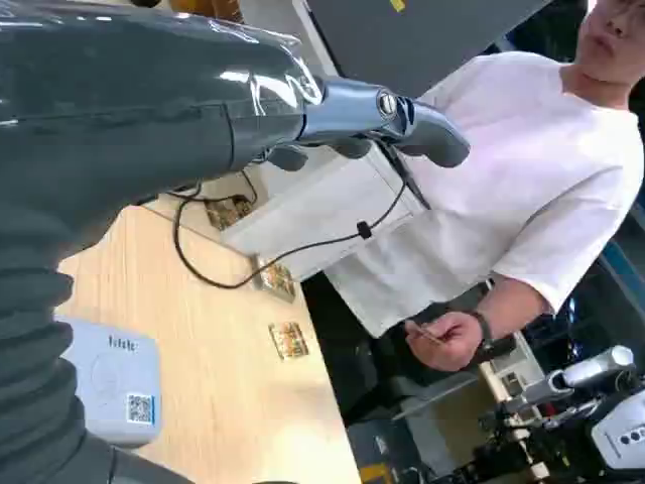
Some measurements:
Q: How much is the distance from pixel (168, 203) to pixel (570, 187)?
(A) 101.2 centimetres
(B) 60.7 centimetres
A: (B) 60.7 centimetres
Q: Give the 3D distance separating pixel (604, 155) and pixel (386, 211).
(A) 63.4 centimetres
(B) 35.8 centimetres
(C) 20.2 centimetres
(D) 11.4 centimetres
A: (B) 35.8 centimetres
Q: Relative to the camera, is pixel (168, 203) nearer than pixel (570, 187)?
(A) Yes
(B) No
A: (A) Yes
